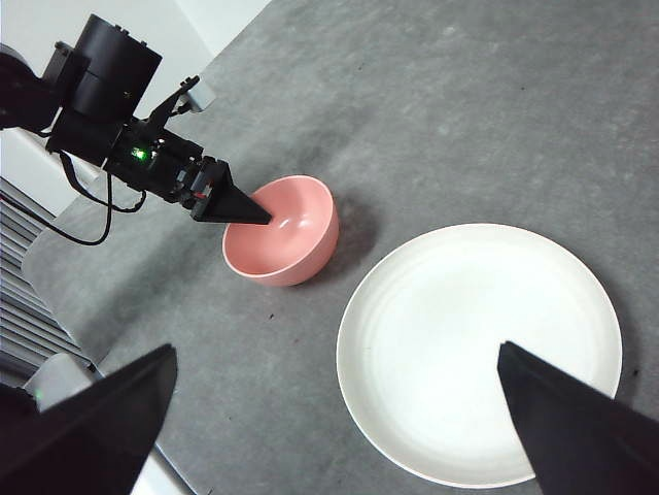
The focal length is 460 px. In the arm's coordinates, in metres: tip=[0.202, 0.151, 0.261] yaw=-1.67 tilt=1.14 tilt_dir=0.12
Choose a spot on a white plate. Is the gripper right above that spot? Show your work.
White plate: pixel (463, 289)
Where the gripper would land: below the picture
Offset right in the picture ~ 0.010 m
Offset up in the picture ~ 0.169 m
Picture right, in the arm's axes = (cos(yaw), sin(yaw)) = (cos(-1.67), sin(-1.67)) = (-0.099, -0.995)
Picture up, in the arm's axes = (-sin(yaw), cos(yaw)) = (0.995, -0.099)
Move = offset right * picture right + offset up * picture up = 0.010 * (-0.099, -0.995) + 0.169 * (0.995, -0.099) = (0.167, -0.027) m
Goal = tip + move = (0.202, 0.151) + (0.167, -0.027) = (0.369, 0.124) m
Distance to move = sqrt(0.167**2 + (-0.027)**2) = 0.169 m
Lined up (within 0.02 m)? 0.169 >= 0.02, so no
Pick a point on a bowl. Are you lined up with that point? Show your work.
Bowl: pixel (284, 252)
Where the gripper would land: below the picture
Offset right in the picture ~ -0.162 m
Offset up in the picture ~ 0.261 m
Picture right, in the arm's axes = (cos(yaw), sin(yaw)) = (cos(-1.67), sin(-1.67)) = (-0.099, -0.995)
Picture up, in the arm's axes = (-sin(yaw), cos(yaw)) = (0.995, -0.099)
Move = offset right * picture right + offset up * picture up = -0.162 * (-0.099, -0.995) + 0.261 * (0.995, -0.099) = (0.276, 0.135) m
Goal = tip + move = (0.202, 0.151) + (0.276, 0.135) = (0.478, 0.286) m
Distance to move = sqrt(0.276**2 + 0.135**2) = 0.307 m
Lined up (within 0.02 m)? 0.307 >= 0.02, so no
